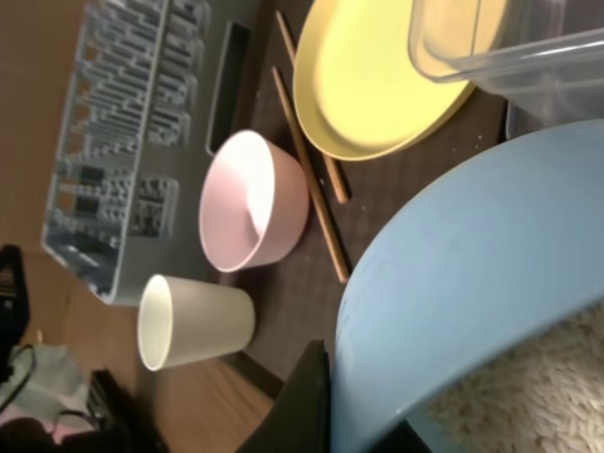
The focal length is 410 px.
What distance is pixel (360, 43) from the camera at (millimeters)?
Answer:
Somewhere near 316mm.
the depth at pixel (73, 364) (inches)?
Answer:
Its depth is about 34.6in.
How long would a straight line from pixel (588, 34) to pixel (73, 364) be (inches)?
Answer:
39.8in or so.
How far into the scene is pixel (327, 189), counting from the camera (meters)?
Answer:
Depth: 0.325m.
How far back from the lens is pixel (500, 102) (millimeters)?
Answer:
Roughly 220mm.
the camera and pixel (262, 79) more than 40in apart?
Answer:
no
